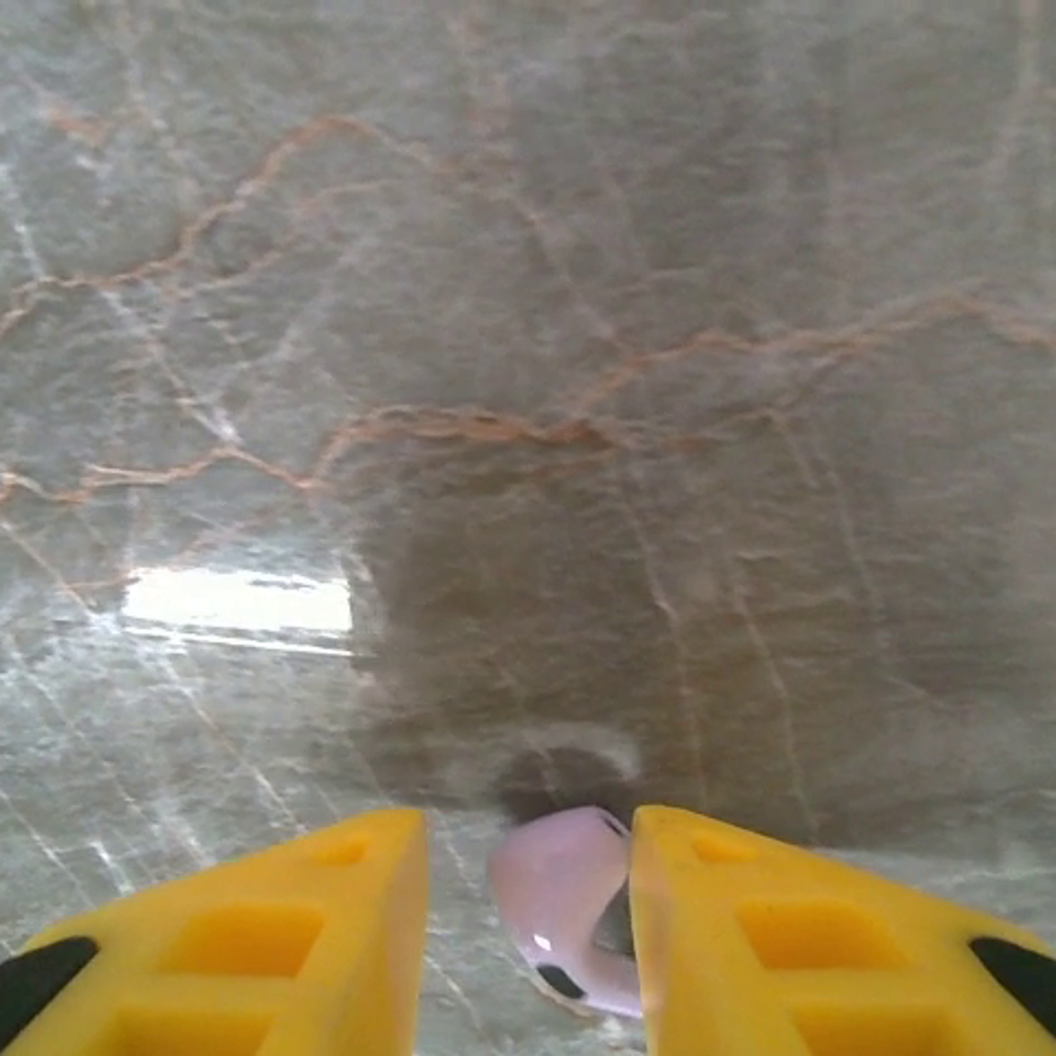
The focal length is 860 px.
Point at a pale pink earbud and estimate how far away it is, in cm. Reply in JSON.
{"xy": [557, 870], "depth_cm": 9.4}
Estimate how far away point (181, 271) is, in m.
0.080
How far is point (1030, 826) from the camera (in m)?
0.092
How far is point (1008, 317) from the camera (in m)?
0.072
